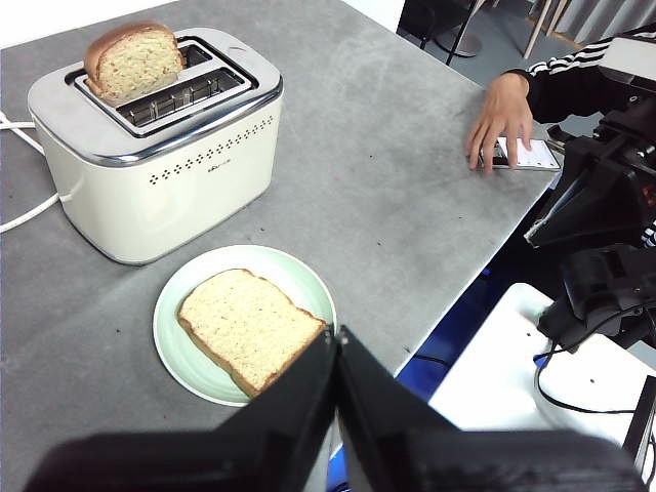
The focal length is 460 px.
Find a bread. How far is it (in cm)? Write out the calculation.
Pixel: (238, 317)
Opposite edges: (211, 358), (278, 289)
Size in the image = √((278 - 211)² + (358 - 289)²) = 96 px
True size ≈ 11.2 cm
Depth = focal length · true size / size in the image = 460 · 11.2 / 96 = 53.7 cm
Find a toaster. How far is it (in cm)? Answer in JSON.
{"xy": [151, 169], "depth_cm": 43.9}
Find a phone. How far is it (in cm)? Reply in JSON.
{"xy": [538, 159], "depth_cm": 85.7}
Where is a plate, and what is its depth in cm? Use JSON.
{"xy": [188, 364], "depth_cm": 49.1}
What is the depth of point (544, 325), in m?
0.614
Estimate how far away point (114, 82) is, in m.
0.466
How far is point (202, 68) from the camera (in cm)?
52.0
